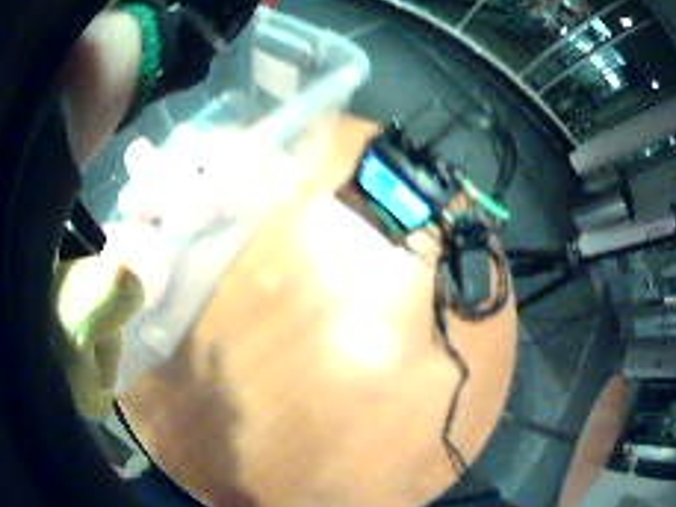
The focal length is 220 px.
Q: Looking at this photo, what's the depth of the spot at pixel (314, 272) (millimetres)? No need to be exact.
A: 319
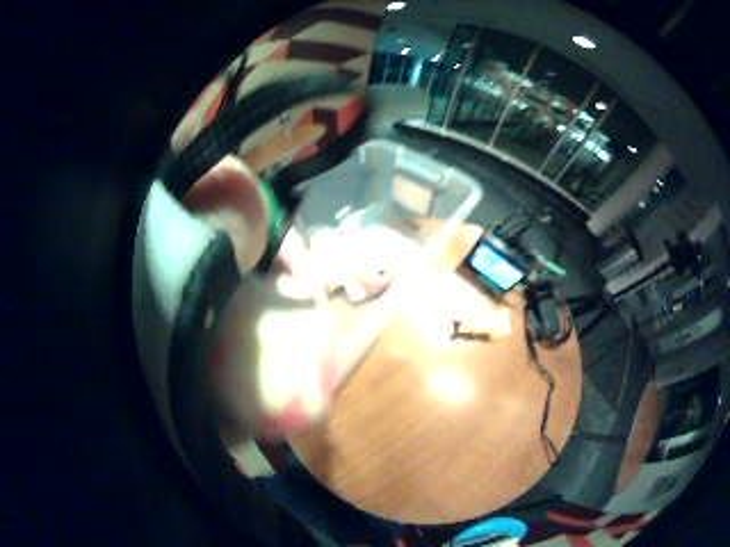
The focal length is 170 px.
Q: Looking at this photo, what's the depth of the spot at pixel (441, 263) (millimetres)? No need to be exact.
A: 403
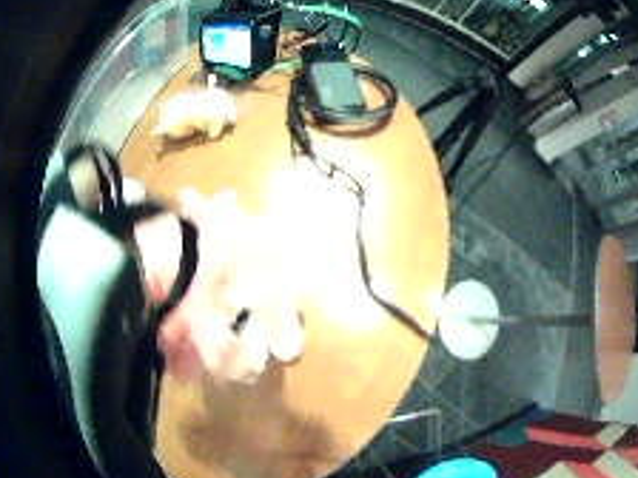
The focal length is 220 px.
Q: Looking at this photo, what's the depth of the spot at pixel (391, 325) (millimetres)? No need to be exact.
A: 214
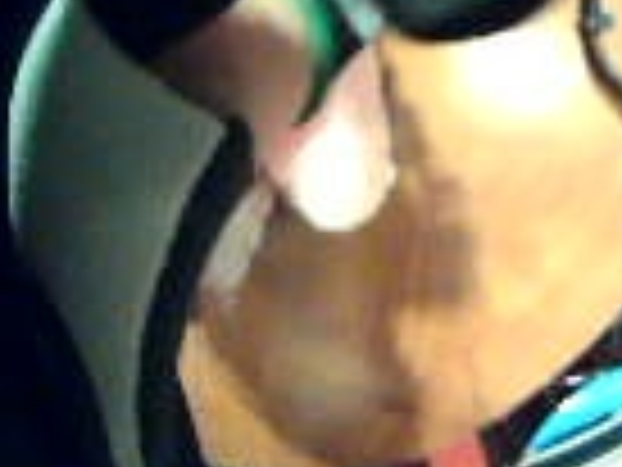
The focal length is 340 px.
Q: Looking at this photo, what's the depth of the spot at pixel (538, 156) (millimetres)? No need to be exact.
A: 104
